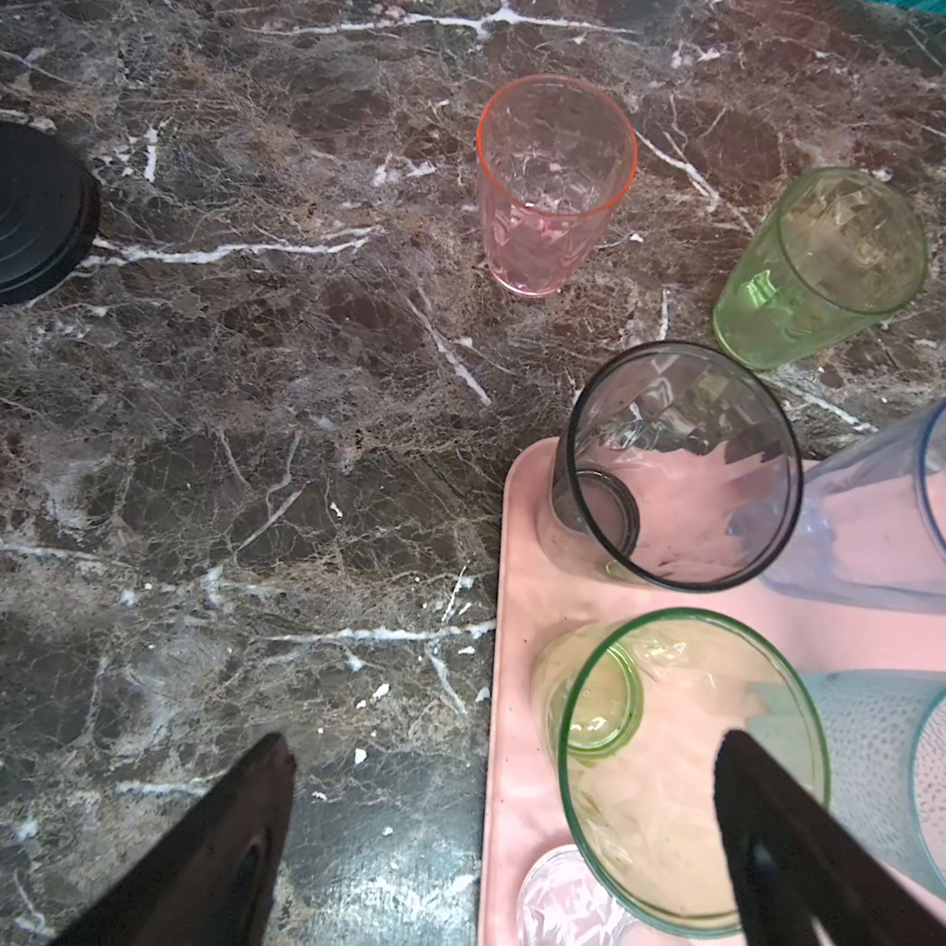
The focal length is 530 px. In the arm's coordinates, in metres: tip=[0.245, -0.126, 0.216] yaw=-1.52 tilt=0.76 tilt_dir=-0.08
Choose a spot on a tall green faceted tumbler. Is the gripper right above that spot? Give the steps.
Tall green faceted tumbler: pixel (832, 267)
Spot straight below the gripper: (447, 671)
Error right in the picture ≈ 0.224 m
Error up in the picture ≈ 0.212 m
Picture right, in the arm's axes = (cos(yaw), sin(yaw)) = (cos(-1.52), sin(-1.52)) = (0.051, -0.999)
Picture up, in the arm's axes = (-sin(yaw), cos(yaw)) = (0.999, 0.051)
Move = error right × picture right + error up × picture up = 0.224 × (0.051, -0.999) + 0.212 × (0.999, 0.051) = (0.223, -0.213) m
Goal = tip + move = (0.245, -0.126) + (0.223, -0.213) = (0.468, -0.339) m
Length of the move = √(0.223² + (-0.213)²) = 0.308 m
Lined up (within 0.02 m)? 0.308 ≥ 0.02, so no
